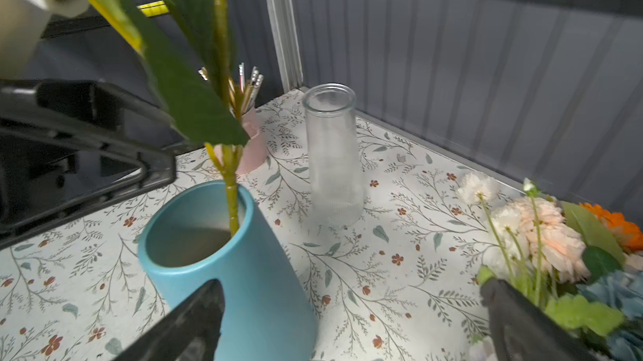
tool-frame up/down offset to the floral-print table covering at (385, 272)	22.9 centimetres down
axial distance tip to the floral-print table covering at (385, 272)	19.0 centimetres
